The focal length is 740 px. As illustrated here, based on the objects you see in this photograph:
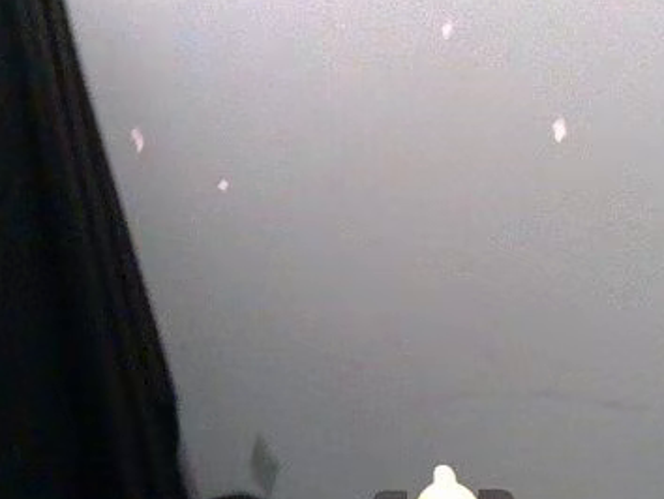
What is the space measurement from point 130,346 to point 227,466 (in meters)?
0.210

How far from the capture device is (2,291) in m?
0.988

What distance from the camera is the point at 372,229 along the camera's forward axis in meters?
0.624

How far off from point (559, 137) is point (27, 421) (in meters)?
0.814

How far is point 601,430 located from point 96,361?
0.718m

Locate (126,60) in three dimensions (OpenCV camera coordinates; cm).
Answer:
(-24.3, -22.5, 92.1)

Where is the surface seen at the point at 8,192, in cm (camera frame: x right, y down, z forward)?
(-41.5, -7.3, 100.1)

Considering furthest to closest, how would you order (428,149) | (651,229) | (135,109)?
(135,109) → (428,149) → (651,229)

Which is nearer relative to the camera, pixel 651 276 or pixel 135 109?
pixel 651 276

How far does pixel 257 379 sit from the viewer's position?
834 millimetres

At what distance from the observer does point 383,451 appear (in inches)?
26.63

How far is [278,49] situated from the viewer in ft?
2.222

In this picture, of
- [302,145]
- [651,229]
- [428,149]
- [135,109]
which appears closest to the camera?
[651,229]

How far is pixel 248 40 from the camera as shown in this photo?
0.712 metres

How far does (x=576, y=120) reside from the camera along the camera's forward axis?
44.7 centimetres

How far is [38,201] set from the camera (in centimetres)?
102.1

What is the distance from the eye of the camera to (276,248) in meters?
0.748

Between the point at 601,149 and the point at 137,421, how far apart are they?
77.1cm

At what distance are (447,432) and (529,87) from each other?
0.289 m

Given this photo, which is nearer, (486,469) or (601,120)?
(601,120)

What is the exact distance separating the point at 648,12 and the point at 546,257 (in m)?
0.166

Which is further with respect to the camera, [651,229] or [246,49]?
[246,49]

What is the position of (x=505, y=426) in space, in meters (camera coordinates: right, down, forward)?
(0.132, 0.135, 0.547)
